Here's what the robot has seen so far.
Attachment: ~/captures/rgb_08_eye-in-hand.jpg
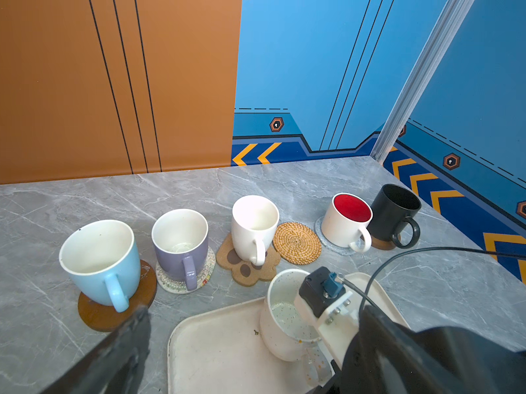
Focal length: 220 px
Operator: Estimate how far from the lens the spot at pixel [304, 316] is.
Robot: 23.0 cm.
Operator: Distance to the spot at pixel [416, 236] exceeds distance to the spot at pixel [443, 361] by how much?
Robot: 35.9 cm.
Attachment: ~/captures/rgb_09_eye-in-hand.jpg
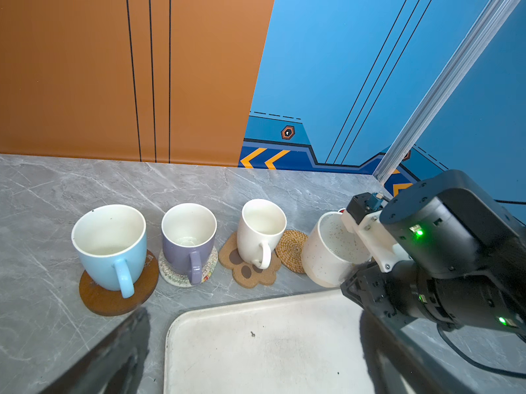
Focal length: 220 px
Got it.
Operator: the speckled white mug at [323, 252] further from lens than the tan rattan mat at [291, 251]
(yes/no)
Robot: No.
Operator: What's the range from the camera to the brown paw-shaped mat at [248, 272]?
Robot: 42.4 cm.
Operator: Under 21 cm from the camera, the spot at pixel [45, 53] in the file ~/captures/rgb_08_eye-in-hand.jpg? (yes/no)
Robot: No.
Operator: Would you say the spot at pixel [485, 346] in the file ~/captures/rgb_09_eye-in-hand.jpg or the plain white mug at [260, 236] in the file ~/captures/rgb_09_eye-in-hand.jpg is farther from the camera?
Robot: The spot at pixel [485, 346] in the file ~/captures/rgb_09_eye-in-hand.jpg.
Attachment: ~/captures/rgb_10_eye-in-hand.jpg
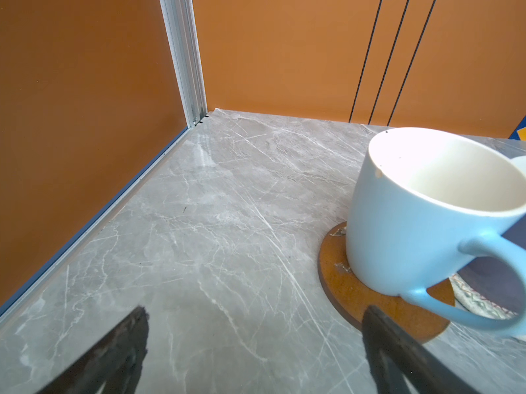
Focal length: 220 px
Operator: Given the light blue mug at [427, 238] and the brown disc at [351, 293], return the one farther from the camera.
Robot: The brown disc.
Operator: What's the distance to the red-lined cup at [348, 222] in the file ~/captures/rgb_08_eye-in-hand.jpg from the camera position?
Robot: 44.6 cm.
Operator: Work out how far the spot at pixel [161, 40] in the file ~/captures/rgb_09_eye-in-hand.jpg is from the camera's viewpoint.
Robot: 44.3 cm.
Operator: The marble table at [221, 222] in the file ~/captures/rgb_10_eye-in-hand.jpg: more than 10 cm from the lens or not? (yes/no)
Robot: Yes.
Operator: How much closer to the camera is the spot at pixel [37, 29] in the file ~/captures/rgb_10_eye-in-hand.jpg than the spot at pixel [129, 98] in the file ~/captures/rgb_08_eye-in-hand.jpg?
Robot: 27.1 cm.
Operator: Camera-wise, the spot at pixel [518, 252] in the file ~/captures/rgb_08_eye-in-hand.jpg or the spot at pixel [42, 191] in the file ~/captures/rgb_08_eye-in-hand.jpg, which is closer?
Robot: The spot at pixel [42, 191] in the file ~/captures/rgb_08_eye-in-hand.jpg.
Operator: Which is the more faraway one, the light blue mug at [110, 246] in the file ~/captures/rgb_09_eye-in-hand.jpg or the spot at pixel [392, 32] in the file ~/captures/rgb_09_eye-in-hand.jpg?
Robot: The spot at pixel [392, 32] in the file ~/captures/rgb_09_eye-in-hand.jpg.
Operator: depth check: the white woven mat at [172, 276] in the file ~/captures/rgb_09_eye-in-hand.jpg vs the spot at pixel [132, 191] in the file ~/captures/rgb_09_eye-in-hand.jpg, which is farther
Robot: The spot at pixel [132, 191] in the file ~/captures/rgb_09_eye-in-hand.jpg.
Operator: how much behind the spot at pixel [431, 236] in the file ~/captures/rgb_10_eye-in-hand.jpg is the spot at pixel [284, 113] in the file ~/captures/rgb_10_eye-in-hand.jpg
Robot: 36.3 cm.
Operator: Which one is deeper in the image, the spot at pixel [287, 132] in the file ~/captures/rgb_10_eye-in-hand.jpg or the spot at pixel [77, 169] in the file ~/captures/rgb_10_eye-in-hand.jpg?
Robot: The spot at pixel [287, 132] in the file ~/captures/rgb_10_eye-in-hand.jpg.
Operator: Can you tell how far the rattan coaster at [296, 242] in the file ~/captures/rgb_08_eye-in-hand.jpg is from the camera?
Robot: 49.2 cm.
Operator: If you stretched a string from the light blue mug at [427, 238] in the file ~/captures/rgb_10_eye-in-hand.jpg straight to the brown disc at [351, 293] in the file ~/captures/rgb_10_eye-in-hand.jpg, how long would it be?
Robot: 8.5 cm.
